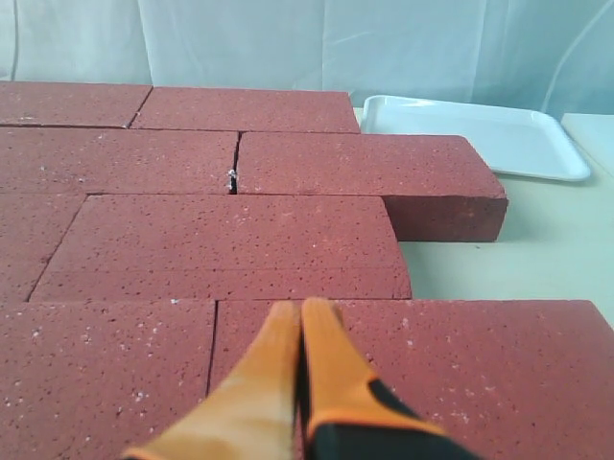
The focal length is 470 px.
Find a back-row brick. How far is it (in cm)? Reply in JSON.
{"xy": [442, 195], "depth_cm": 39.9}
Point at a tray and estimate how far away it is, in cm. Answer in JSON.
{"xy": [523, 143], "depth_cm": 60.0}
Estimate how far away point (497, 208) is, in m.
0.405
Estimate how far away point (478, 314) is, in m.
0.289
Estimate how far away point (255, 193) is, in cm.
39.2
